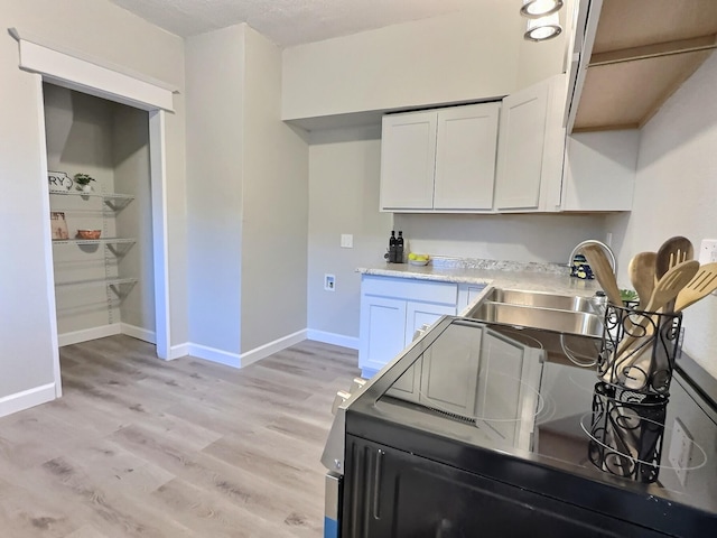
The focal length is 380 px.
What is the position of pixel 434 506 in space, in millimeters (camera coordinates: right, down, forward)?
(119, 374, 607)

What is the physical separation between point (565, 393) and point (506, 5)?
2.62 meters

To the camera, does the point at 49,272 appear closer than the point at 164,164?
Yes

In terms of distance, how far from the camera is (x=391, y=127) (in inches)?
117

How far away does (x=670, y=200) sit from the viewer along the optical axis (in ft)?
4.39

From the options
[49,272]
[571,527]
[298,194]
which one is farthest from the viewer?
[298,194]

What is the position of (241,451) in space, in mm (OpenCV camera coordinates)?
(-629, 978, 2066)

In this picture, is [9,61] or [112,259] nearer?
[9,61]

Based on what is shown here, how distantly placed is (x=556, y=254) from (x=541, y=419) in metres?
2.47

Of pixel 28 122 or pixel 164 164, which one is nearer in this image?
pixel 28 122

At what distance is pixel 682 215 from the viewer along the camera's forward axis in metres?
1.19

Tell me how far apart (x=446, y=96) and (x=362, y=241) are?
1417 mm

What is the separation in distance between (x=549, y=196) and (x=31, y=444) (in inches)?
125

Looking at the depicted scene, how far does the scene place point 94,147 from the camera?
3688mm

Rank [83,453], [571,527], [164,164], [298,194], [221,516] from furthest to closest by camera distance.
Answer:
[298,194], [164,164], [83,453], [221,516], [571,527]

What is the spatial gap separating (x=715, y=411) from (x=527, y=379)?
12.6 inches

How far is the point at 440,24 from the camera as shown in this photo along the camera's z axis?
2699mm

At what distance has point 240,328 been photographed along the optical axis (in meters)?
3.15

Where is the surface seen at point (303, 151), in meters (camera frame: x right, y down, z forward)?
(-0.53, -1.11, 3.65)

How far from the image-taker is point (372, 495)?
2.15 feet

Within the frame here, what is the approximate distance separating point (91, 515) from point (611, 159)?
2.94 meters

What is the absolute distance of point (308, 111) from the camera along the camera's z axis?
322 cm

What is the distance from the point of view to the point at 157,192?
10.2 feet
